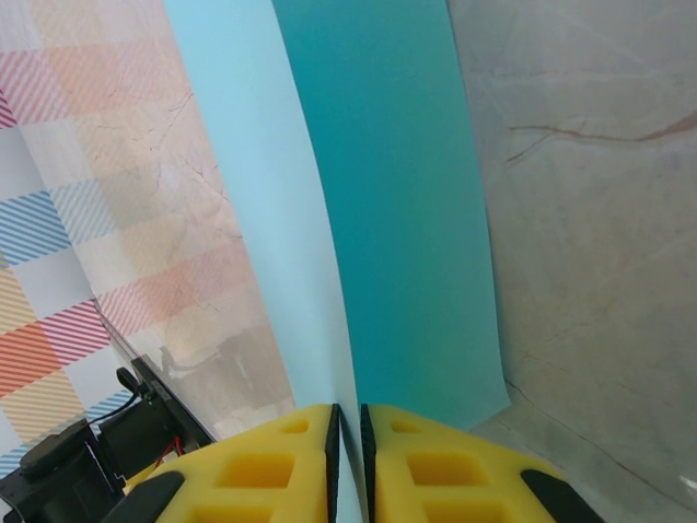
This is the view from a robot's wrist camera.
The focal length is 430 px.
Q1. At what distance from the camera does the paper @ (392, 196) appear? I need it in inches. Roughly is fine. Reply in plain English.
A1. Close to 3 inches.

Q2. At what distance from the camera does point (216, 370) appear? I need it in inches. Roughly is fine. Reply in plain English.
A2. Close to 10 inches.

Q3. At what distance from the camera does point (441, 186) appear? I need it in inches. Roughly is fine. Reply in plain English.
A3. Close to 3 inches.

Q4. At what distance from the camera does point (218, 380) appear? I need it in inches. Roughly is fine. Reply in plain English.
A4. Close to 10 inches.

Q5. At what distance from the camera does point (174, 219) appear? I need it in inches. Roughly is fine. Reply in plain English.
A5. Close to 8 inches.

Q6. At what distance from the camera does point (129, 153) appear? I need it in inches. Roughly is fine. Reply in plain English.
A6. Close to 9 inches.

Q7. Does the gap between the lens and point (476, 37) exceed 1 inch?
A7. yes

